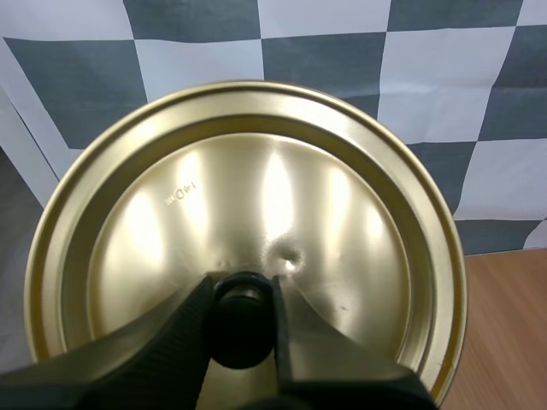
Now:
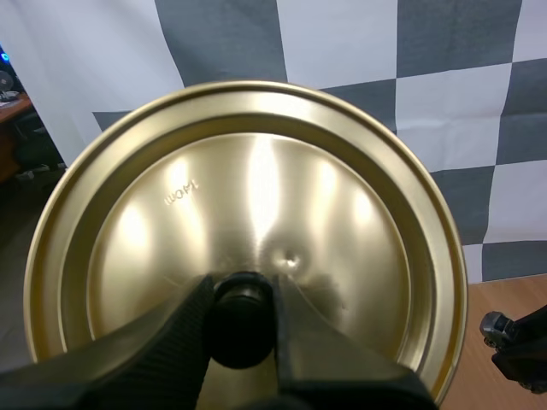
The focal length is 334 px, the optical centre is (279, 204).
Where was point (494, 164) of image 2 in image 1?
[476, 140]
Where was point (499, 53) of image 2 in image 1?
[504, 13]
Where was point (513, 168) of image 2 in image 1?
[497, 145]
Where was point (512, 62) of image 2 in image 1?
[516, 26]
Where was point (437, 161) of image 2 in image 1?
[418, 133]
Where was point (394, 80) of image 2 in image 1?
[384, 34]
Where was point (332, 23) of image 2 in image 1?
out of view
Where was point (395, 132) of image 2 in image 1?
[378, 96]
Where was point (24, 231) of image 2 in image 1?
out of view
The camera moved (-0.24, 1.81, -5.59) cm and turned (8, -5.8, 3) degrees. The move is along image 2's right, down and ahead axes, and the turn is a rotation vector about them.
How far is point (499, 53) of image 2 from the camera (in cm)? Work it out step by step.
Match in image 1: (504, 13)
Lens distortion: small
With the camera's turn undone = (504, 13) rotated by (-8, 5.8, -3) degrees = (529, 47)
Disparity in x = 529 - 499 = 30 px
Pixels from centre = 529 - 279 = 250 px
Depth = (focal length * move right - pixels from centre * move ahead) / disparity = (334 * (-0.24) - 250 * (-5.59)) / 30 = (-80.16 - (-1397.5)) / 30 = 1317.34 / 30 = 43.9 cm
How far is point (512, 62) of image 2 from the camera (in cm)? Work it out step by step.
Match in image 1: (516, 26)
Lens distortion: small
With the camera's turn undone = (516, 26) rotated by (-8, 5.8, -3) degrees = (543, 58)
Disparity in x = 543 - 512 = 31 px
Pixels from centre = 543 - 279 = 264 px
Depth = (focal length * move right - pixels from centre * move ahead) / disparity = (334 * (-0.24) - 264 * (-5.59)) / 31 = (-80.16 - (-1475.76)) / 31 = 1395.6 / 31 = 45.0 cm
